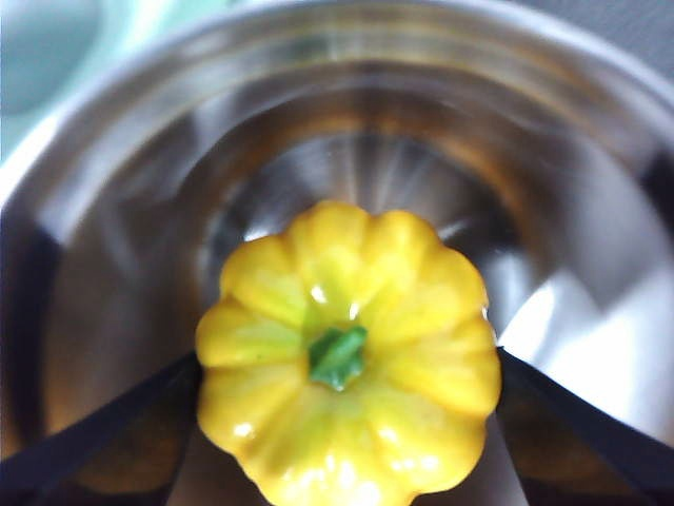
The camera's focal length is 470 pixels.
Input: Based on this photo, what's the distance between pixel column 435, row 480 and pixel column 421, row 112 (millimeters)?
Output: Somewhere around 121 millimeters.
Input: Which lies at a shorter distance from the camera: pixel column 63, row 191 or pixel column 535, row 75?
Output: Pixel column 63, row 191 is in front.
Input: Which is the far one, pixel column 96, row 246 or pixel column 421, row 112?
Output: The farther one is pixel column 421, row 112.
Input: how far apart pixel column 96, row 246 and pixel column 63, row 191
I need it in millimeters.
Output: Around 19 millimeters.
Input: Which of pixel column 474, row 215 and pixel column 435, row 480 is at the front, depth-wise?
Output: The nearer one is pixel column 435, row 480.
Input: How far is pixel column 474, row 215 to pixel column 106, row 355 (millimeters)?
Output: Roughly 124 millimeters.
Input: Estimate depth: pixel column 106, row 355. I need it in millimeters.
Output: About 138 millimeters.
